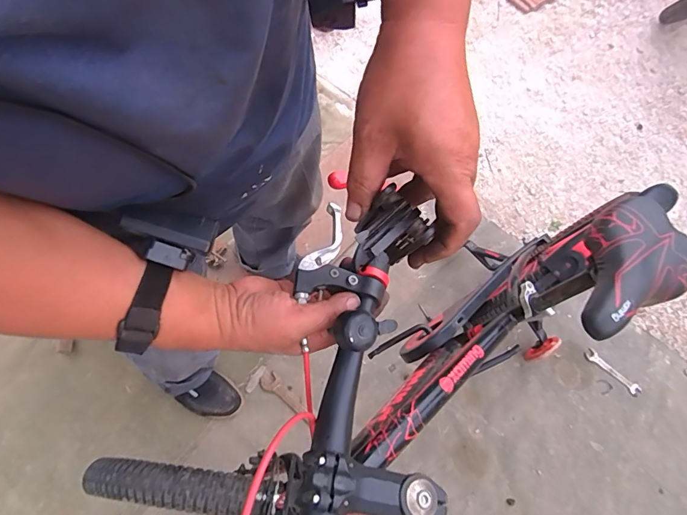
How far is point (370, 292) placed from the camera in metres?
0.39

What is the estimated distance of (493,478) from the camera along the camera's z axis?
1.07m

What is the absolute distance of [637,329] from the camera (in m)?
1.26

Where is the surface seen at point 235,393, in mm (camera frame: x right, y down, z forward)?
(-271, 341, 1080)

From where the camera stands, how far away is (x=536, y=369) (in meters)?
1.18

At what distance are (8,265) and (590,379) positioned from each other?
1.33 meters

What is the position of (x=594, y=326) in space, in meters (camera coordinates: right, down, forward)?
(0.276, 0.076, 0.468)

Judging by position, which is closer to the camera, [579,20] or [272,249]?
[272,249]

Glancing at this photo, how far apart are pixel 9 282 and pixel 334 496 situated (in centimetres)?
25.6

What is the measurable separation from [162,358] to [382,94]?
0.58 metres

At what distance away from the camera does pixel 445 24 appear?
248mm

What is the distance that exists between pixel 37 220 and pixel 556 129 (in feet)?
5.74

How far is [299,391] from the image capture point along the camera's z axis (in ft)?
3.66

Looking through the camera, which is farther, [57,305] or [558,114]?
[558,114]

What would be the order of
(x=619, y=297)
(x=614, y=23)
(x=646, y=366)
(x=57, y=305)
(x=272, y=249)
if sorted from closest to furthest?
(x=57, y=305), (x=619, y=297), (x=272, y=249), (x=646, y=366), (x=614, y=23)

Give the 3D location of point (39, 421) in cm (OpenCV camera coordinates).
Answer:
(-72.8, 39.3, 103.6)

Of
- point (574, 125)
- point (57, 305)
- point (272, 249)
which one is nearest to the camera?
point (57, 305)

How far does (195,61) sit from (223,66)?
1.5 cm

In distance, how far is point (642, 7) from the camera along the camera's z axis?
192.2 centimetres

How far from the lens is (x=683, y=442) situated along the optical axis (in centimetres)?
112.1

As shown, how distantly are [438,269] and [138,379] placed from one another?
0.88m

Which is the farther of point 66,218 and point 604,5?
point 604,5

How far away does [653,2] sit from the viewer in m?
1.94
